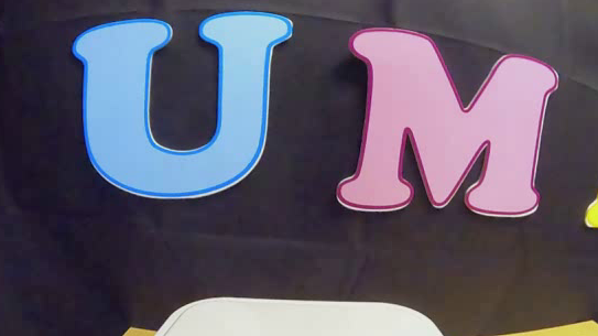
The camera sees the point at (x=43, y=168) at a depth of 19.8 inches.
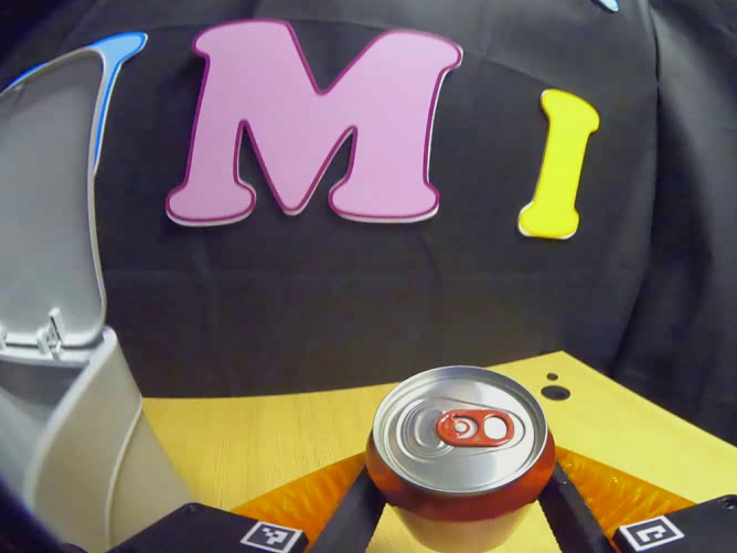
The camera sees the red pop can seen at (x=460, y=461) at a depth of 3.6 inches.
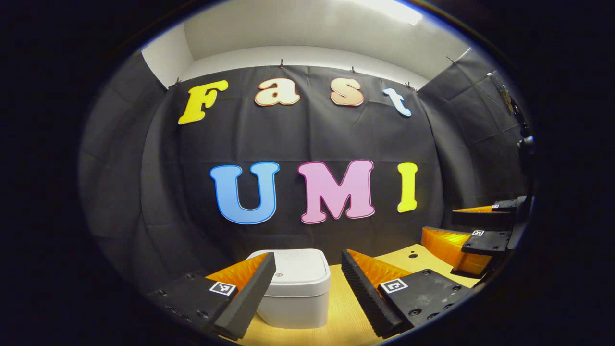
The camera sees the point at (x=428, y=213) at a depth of 29.2 inches.
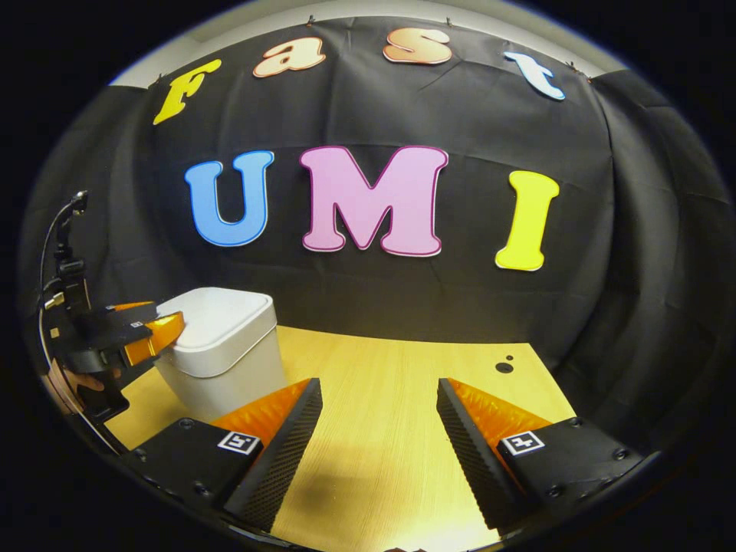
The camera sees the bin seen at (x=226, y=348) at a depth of 10.1 inches.
